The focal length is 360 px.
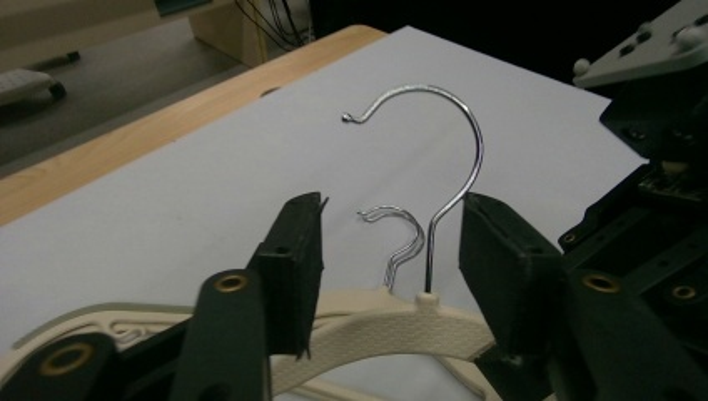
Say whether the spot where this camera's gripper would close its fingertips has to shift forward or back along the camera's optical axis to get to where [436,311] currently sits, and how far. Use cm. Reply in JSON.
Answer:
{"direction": "forward", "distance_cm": 2.0}

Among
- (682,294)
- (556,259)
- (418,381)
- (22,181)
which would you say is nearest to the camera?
(556,259)

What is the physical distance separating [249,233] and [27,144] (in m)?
1.494

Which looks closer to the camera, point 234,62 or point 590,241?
point 590,241

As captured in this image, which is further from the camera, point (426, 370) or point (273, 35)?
point (273, 35)

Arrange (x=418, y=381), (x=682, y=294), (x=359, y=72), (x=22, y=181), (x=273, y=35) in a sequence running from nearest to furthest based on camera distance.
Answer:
(x=682, y=294) < (x=418, y=381) < (x=22, y=181) < (x=359, y=72) < (x=273, y=35)

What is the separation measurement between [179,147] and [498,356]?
13.36 inches

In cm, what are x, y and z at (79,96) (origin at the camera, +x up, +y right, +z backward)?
(43.8, -115.4, -150.6)

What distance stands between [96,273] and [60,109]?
5.211ft

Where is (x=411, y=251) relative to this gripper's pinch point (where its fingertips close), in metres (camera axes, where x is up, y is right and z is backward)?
(-0.032, 0.035, -0.168)

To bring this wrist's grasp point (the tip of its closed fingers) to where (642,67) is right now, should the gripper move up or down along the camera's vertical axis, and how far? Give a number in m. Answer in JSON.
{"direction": "up", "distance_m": 0.052}

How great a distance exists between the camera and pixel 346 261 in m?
0.274

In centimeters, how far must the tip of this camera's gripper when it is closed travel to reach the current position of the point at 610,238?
9.4

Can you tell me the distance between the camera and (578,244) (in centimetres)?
15.0

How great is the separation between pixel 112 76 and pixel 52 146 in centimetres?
49.0

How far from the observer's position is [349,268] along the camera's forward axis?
269 millimetres

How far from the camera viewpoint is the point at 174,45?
1.824m

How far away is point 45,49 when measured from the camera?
1.071m

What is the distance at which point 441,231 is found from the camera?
294mm

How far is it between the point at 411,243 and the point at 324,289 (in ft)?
0.256

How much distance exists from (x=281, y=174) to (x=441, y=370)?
0.691ft

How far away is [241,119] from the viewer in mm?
392

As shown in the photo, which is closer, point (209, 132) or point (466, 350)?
point (466, 350)

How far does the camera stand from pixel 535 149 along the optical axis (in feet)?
1.203

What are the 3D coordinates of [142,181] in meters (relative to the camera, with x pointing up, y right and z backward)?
(0.018, -0.192, -0.327)

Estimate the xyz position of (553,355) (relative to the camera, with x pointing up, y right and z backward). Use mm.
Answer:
(-31, 40, -72)

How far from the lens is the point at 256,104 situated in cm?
41.1
